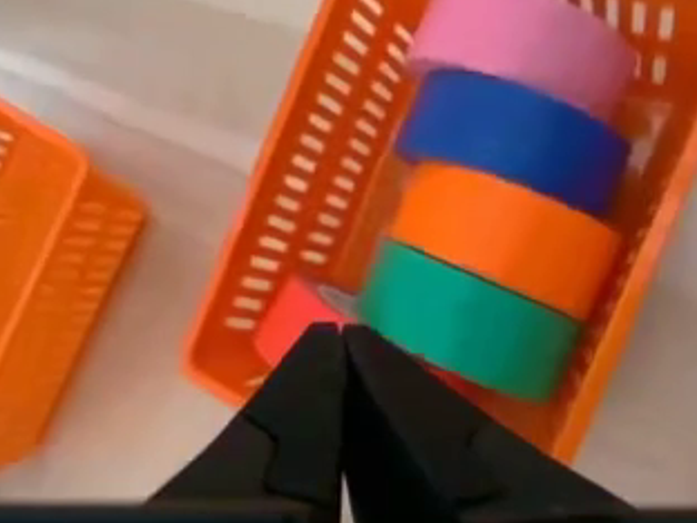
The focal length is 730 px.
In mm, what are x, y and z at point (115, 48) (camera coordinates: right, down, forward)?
(-108, -98, 321)

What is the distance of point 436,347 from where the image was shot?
0.189 metres

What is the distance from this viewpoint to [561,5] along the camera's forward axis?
0.190 m

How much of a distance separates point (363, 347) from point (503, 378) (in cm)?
10.2

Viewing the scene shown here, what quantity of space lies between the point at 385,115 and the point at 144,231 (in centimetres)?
11.6

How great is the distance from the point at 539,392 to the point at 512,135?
2.64 inches

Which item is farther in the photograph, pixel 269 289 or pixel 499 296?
pixel 269 289

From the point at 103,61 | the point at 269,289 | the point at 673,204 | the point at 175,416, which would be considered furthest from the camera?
the point at 103,61

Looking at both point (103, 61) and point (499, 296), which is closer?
point (499, 296)

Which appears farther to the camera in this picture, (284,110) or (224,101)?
(224,101)

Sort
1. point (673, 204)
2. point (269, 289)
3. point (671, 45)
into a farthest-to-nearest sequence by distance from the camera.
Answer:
point (269, 289), point (671, 45), point (673, 204)

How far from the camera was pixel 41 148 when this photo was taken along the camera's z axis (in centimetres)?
32.6

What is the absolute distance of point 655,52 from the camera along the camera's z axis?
0.704 feet

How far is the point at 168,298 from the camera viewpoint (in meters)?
0.294

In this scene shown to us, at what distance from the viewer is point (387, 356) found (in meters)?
0.093

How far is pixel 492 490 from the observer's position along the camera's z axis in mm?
62

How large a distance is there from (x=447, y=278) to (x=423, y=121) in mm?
46

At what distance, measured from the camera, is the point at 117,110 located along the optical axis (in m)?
0.316

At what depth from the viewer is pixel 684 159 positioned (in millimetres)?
181

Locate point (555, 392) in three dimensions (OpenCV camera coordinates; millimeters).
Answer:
(55, 35, 202)

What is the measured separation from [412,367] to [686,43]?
15.8 centimetres

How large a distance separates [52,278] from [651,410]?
205 mm

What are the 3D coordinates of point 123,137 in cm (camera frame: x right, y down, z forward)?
(-10.0, -5.5, 31.4)
